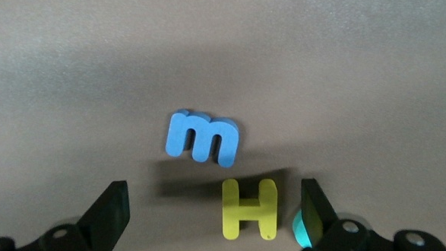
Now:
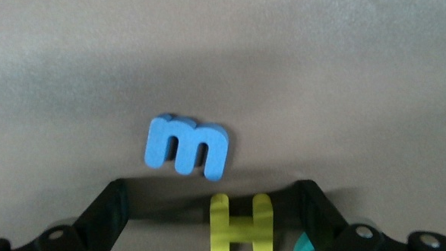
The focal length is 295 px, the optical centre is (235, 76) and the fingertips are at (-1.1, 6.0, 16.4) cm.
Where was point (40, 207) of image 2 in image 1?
[62, 191]
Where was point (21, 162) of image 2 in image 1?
[53, 151]
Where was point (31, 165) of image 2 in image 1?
[62, 154]
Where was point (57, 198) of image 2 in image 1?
[85, 182]
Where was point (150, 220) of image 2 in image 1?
[169, 200]
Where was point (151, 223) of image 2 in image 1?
[171, 203]
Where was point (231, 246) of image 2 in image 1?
[240, 224]
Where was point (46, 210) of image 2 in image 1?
[70, 193]
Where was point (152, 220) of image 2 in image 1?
[171, 200]
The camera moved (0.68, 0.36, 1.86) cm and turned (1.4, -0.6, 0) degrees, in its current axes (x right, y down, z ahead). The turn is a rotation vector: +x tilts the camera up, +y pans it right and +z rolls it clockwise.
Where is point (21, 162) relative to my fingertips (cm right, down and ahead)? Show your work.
Match in image 1: (53, 151)
Lens distortion: small
Without the rotation = (53, 151) rotated by (-1.4, 0.6, 0) degrees = (56, 158)
Disparity in x = 56 - 21 = 35 px
Pixels from centre = 56 - 235 = -179 px
Depth = (focal length * move right - pixels from centre * move ahead) / disparity = (295 * 0.68 - (-179) * 1.86) / 35 = (200.6 - (-332.94)) / 35 = 533.54 / 35 = 15.2 cm
Right of the camera = (x - centre x) * depth / focal length = (21 - 235) * 15.2 / 295 = -11.0 cm
Down from the camera = (y - centre y) * depth / focal length = (162 - 76) * 15.2 / 295 = 4.4 cm
From the fingertips = (right, down, depth) - fingertips = (-11.0, 4.4, 15.2) - (-1.1, 6.0, 16.4) = (-9.9, -1.6, -1.2) cm
Between the fingers? no
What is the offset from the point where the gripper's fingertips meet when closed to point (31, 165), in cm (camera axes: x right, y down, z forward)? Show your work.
Match in image 1: (62, 154)
Lens distortion: small
Without the rotation = (62, 154) rotated by (-1.4, 0.6, 0) degrees = (65, 161)
Disparity in x = 65 - 31 = 34 px
Pixels from centre = 65 - 235 = -170 px
Depth = (focal length * move right - pixels from centre * move ahead) / disparity = (295 * 0.68 - (-170) * 1.86) / 34 = (200.6 - (-316.2)) / 34 = 516.8 / 34 = 15.2 cm
Right of the camera = (x - centre x) * depth / focal length = (31 - 235) * 15.2 / 295 = -10.5 cm
Down from the camera = (y - centre y) * depth / focal length = (165 - 76) * 15.2 / 295 = 4.6 cm
From the fingertips = (right, down, depth) - fingertips = (-10.5, 4.6, 15.2) - (-1.1, 6.0, 16.4) = (-9.4, -1.4, -1.2) cm
Between the fingers? no
